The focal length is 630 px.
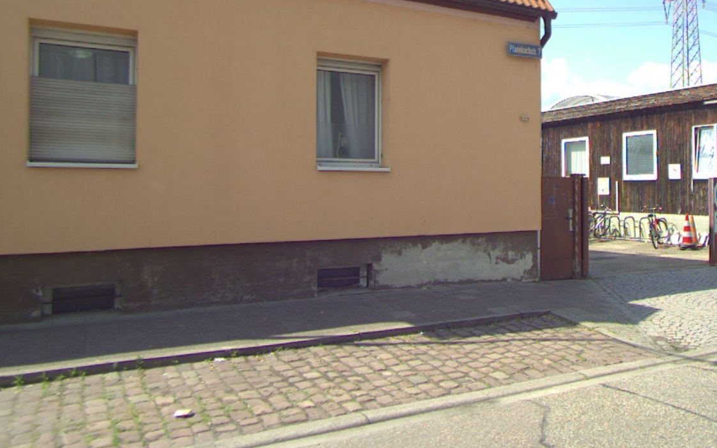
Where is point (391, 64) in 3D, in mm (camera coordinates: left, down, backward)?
(-458, -2095, -8566)

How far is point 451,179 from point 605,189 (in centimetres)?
1198

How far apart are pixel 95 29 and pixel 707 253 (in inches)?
438

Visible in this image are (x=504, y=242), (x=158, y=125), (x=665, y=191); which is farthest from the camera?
(x=665, y=191)

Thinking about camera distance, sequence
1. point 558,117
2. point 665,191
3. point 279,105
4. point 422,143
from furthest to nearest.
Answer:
point 558,117 > point 665,191 > point 422,143 > point 279,105

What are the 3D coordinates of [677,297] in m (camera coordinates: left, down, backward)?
(-4.29, 0.98, -8.11)

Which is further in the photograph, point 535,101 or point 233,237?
point 535,101

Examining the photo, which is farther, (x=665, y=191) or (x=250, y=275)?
(x=665, y=191)

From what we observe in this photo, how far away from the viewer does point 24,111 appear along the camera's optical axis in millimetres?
7277

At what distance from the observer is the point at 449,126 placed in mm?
8967

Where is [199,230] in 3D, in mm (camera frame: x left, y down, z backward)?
(1818, 58, -7797)

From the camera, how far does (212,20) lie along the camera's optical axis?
766 cm

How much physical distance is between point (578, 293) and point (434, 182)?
2.51 meters

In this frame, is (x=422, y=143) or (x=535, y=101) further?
(x=535, y=101)

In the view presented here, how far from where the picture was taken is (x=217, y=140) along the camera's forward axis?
25.6ft

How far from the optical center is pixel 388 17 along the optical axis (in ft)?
28.0

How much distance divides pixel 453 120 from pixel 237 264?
11.5ft

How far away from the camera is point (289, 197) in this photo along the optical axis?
8160 millimetres

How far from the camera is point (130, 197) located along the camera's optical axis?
24.6 ft

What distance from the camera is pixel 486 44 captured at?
30.0 feet

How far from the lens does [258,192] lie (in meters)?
8.03

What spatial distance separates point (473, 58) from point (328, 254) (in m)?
3.45

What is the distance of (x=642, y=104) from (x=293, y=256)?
13566 mm
